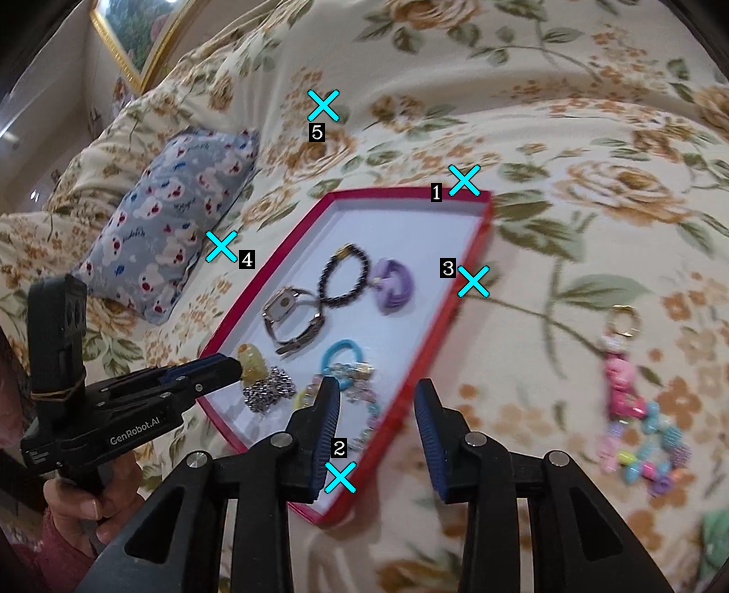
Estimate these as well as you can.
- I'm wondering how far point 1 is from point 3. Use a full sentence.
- Between point 3 and point 1, the distance is 16.0 cm.
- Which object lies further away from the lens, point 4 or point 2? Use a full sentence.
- Looking at point 4 and point 2, the one further back is point 4.
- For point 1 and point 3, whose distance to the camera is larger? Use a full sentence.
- In terms of distance to the camera, between point 1 and point 3 the larger belongs to point 1.
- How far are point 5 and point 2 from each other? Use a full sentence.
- The 3D distance between point 5 and point 2 comes to 61.1 cm.
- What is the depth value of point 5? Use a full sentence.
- The image puts point 5 at a depth of 49.1 cm.
